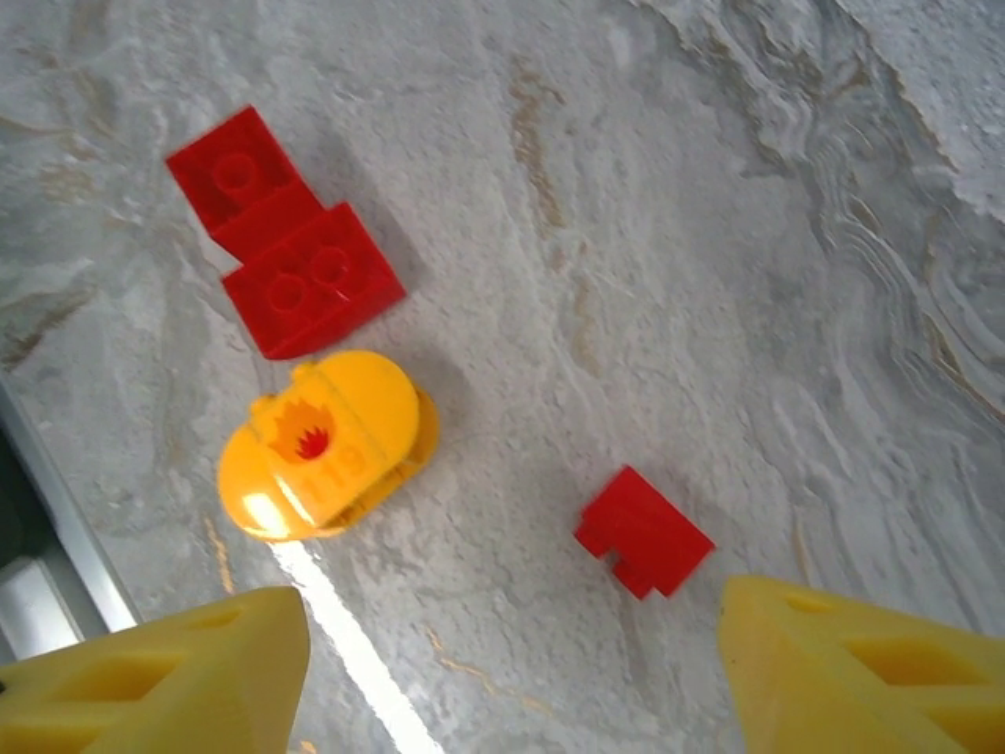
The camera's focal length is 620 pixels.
Input: Tap the rounded yellow lego at <322, 448> on its left side, camera view. Does the rounded yellow lego at <322, 448> end up farther or closer, relative to the red lego at <633, 522>?
Output: closer
Input: To crop this photo so the rounded yellow lego at <322, 448> is cut out but the red lego at <633, 522> stays in, which side should be trimmed: right or left?
Output: left
